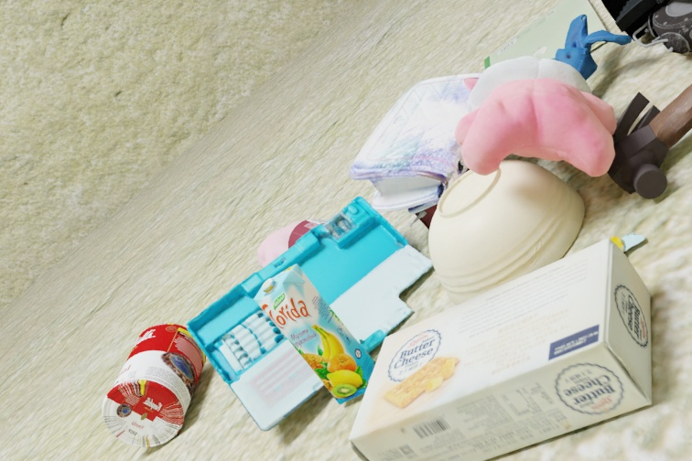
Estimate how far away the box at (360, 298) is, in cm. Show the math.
Endpoints: (222, 380), (406, 238)
Real size: about 23.2 cm
Size in pixels = sqrt((406 - 222)^2 + (380 - 238)^2) = 232 px
Focal length: about 840 px
Depth = focal length * real size / size in pixels = 840 * 23.2 / 232 = 84.0 cm
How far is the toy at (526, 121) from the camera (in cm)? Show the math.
Endpoints: (457, 124), (615, 127)
Real size: about 14.2 cm
Size in pixels = sqrt((615 - 457)^2 + (127 - 124)^2) = 158 px
Depth = focal length * real size / size in pixels = 840 * 14.2 / 158 = 75.5 cm
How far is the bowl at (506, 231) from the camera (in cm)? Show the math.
Endpoints: (431, 259), (579, 195)
Real size: about 14.5 cm
Size in pixels = sqrt((579 - 431)^2 + (259 - 195)^2) = 161 px
Depth = focal length * real size / size in pixels = 840 * 14.5 / 161 = 75.7 cm
